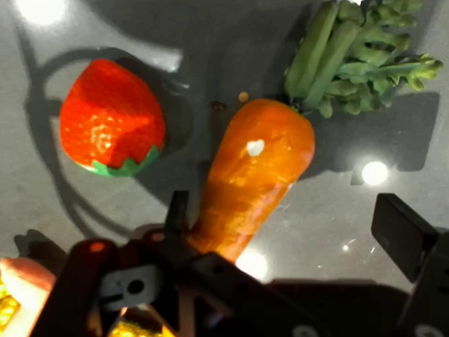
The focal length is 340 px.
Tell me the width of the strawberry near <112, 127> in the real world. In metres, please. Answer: 0.044 metres
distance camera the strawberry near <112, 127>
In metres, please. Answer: 0.136 metres
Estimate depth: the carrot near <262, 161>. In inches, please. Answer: 5.7 inches
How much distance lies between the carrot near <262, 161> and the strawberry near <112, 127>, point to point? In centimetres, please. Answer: 6.2 centimetres
